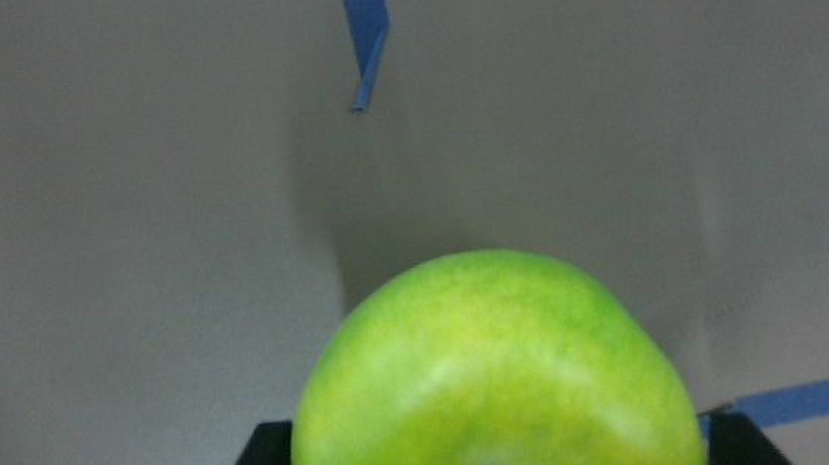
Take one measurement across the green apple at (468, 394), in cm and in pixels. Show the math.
True span ≈ 8.2 cm
Endpoints: (302, 394), (686, 394)
Span in the image = 686 − 302 = 384 px
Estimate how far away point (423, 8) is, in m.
0.166
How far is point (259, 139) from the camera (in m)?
0.171
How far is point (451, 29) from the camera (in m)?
0.166
